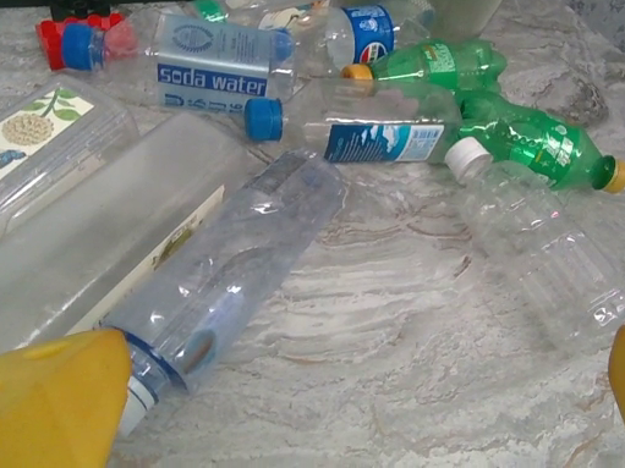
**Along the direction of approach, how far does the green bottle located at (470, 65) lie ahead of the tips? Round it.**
36 centimeters.

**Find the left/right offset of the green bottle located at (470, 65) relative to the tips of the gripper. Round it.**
Right: 9 centimeters.

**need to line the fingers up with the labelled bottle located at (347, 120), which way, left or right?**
Left.

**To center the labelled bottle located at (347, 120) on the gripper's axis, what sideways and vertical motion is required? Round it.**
Left: 1 centimeter, then down: 4 centimeters.

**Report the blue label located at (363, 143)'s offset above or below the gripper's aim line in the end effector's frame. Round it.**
Go 6 centimeters down.

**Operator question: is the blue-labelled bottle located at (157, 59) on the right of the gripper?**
No.

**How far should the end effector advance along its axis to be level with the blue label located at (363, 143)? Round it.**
26 centimeters.

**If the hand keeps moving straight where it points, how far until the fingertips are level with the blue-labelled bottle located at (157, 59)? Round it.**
26 centimeters.

